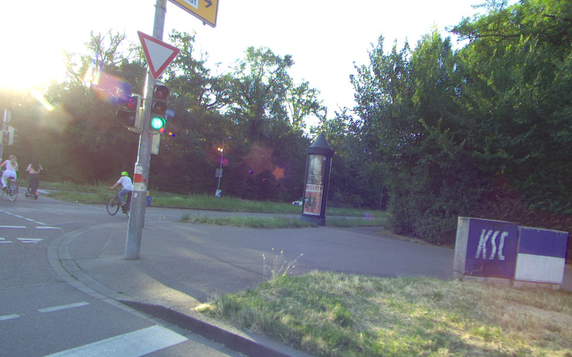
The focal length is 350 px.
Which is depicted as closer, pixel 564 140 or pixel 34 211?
pixel 564 140

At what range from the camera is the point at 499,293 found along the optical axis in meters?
6.00

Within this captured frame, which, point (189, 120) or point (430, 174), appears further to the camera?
point (189, 120)

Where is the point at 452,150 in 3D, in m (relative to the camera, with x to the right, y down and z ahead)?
(6.50, -1.07, 13.42)

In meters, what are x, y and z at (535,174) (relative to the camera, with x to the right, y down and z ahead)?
(9.15, -0.16, 12.38)

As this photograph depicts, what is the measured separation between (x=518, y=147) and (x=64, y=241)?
1471 cm

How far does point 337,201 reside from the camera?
79123 mm

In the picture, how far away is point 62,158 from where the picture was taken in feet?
113

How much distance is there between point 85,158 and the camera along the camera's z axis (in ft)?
137

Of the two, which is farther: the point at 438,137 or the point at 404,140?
the point at 404,140

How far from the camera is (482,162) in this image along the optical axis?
44.5ft

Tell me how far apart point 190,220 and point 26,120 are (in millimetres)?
30002

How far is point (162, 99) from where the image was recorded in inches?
260

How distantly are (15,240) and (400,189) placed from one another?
1537 cm

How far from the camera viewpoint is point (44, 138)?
3353 cm

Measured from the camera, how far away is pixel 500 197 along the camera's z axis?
13326 millimetres

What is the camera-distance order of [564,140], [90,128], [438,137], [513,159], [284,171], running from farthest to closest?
[284,171] > [90,128] > [438,137] > [513,159] > [564,140]

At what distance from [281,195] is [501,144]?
47.5 meters

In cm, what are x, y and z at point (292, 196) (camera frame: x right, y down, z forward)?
(122, 320, 6299)

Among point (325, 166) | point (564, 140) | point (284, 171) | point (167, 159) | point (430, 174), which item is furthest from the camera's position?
point (284, 171)

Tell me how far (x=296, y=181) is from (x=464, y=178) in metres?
48.7

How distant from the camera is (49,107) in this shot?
42.2m

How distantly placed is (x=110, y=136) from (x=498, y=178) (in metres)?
32.8
